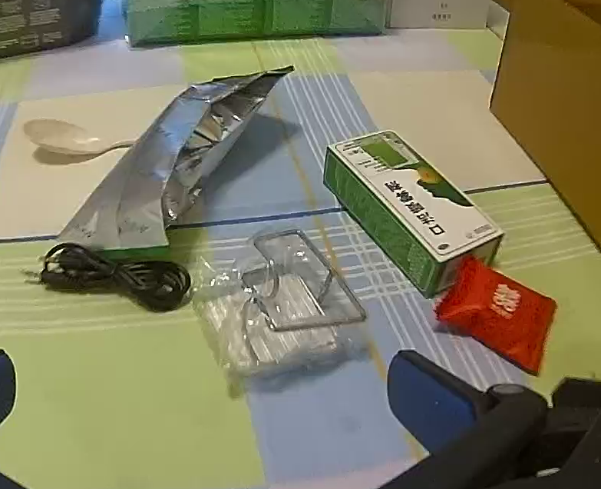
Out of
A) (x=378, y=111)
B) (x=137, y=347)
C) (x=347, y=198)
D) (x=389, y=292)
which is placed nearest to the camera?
(x=137, y=347)

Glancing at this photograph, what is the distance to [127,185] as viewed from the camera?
0.30 meters

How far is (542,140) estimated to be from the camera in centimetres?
41.6

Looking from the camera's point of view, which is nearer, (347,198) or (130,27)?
(347,198)

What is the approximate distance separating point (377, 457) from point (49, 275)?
19.7 cm

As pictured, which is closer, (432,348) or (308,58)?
(432,348)

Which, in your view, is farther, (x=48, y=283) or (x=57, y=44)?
(x=57, y=44)

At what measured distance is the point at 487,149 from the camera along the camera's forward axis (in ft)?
1.45

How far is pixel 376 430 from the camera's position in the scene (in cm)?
25.9

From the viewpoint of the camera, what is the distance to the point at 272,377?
10.86 inches

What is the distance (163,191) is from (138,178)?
1.7 cm

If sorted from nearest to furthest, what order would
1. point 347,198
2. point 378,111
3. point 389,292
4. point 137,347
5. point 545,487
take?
point 545,487
point 137,347
point 389,292
point 347,198
point 378,111

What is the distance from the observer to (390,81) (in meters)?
0.50

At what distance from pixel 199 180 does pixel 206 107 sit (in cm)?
5.3

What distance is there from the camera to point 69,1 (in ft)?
1.55

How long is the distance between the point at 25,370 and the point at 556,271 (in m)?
0.32

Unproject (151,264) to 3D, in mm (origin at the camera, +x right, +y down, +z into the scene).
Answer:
(-80, 11, 303)

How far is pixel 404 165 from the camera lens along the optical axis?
0.36 meters

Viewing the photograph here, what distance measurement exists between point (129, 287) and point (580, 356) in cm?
25.7

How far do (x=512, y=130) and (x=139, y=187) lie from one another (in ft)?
1.04

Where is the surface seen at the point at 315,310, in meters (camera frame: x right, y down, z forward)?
(0.008, 0.033, 0.290)

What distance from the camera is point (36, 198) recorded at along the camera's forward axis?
0.35 metres

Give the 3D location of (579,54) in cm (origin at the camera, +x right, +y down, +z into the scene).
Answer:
(19.9, -12.6, 35.1)
